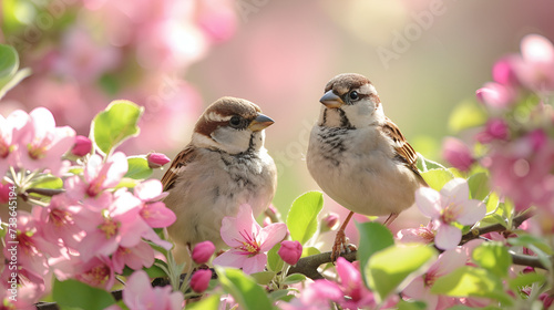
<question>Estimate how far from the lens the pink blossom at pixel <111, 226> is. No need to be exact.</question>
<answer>57 centimetres</answer>
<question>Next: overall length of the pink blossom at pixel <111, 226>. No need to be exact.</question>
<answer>4 centimetres</answer>
